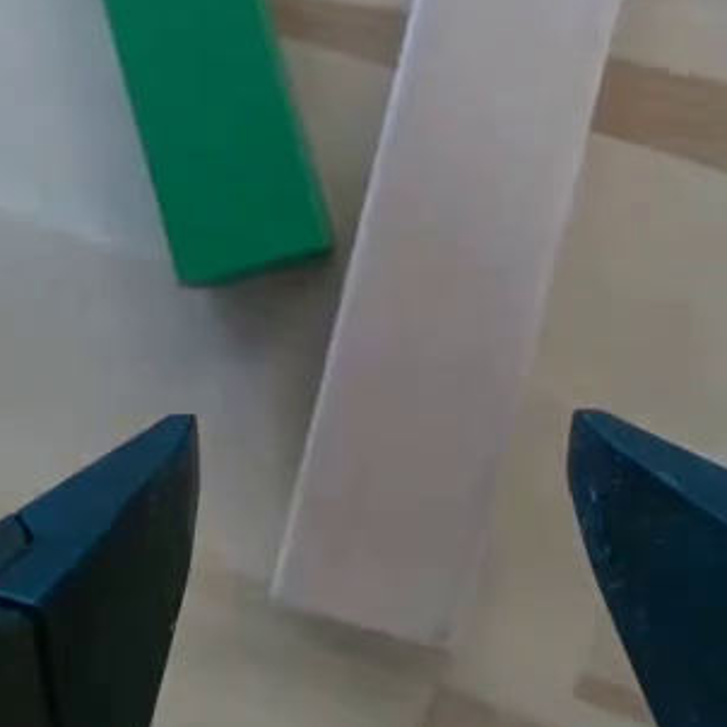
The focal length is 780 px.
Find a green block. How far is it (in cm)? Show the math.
Location: (225, 148)
Opposite edges: (125, 85), (279, 43)
Size in pixels = sqrt((279 - 125)**2 + (85 - 43)**2) = 160 px
Real size ~ 2.5 cm
Distance = focal length * real size / size in pixels = 780 * 2.5 / 160 = 12.2 cm
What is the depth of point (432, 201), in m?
0.117
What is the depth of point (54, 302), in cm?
14.0
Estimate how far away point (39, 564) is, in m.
0.065
